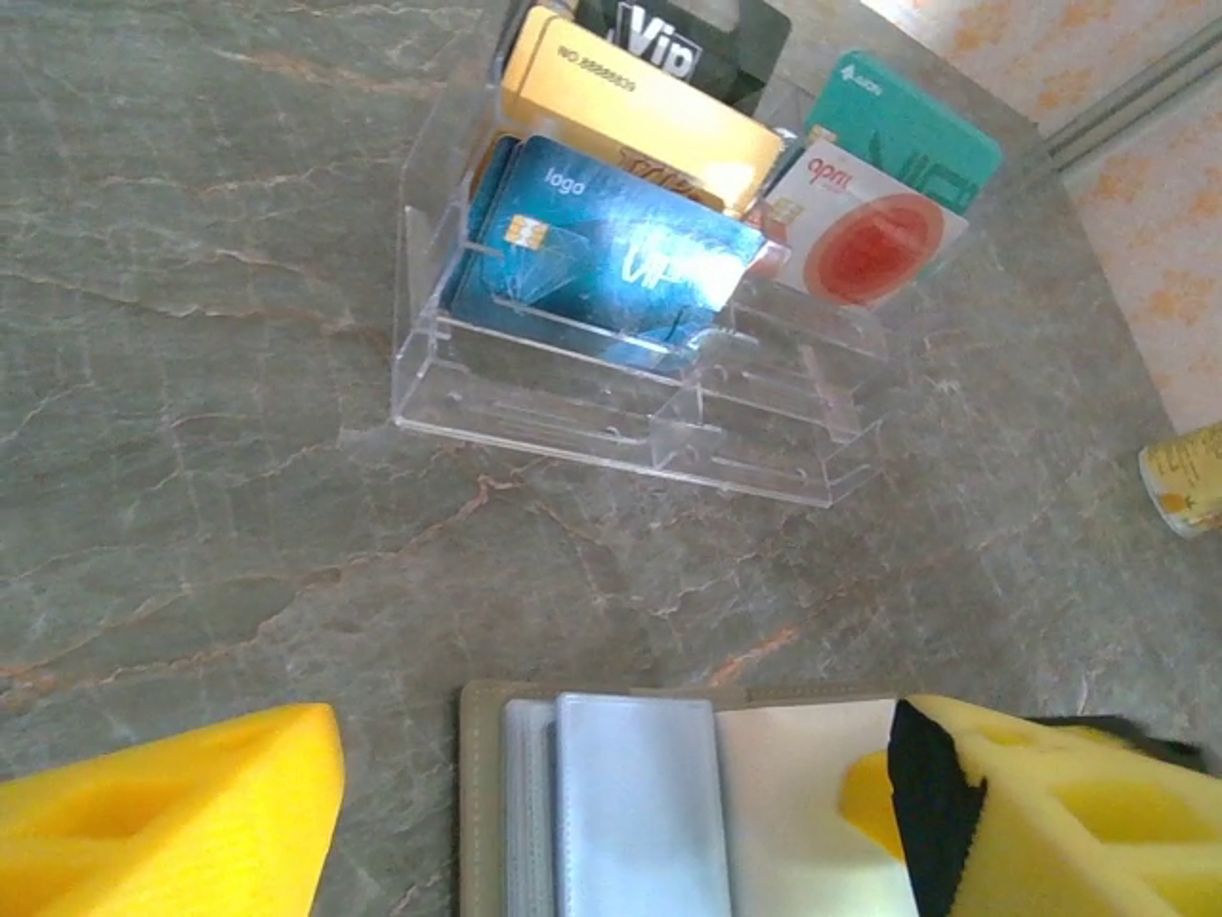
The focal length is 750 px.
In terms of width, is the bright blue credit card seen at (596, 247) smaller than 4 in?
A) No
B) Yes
B
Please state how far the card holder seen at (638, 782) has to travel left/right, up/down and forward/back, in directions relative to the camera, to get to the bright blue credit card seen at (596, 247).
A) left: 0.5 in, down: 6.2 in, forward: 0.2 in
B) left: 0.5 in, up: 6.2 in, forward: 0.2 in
B
